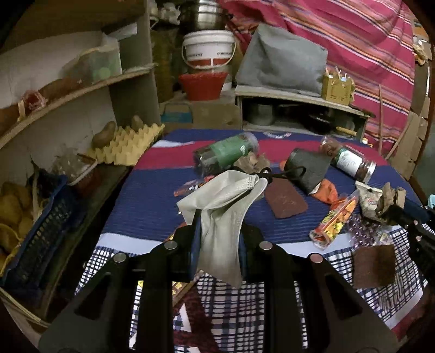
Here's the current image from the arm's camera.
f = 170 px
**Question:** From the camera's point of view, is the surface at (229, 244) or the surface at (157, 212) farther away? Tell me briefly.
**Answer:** Farther: the surface at (157, 212)

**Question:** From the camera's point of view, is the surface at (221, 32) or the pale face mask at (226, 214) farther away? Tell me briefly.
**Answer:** Farther: the surface at (221, 32)

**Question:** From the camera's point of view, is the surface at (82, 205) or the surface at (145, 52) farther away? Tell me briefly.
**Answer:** Farther: the surface at (145, 52)

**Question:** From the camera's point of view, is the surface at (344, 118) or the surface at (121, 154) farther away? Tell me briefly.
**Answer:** Farther: the surface at (344, 118)

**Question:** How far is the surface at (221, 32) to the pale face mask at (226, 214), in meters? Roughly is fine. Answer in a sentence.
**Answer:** I get 0.95 metres.

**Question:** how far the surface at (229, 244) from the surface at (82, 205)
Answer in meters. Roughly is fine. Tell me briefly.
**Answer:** 0.47 metres

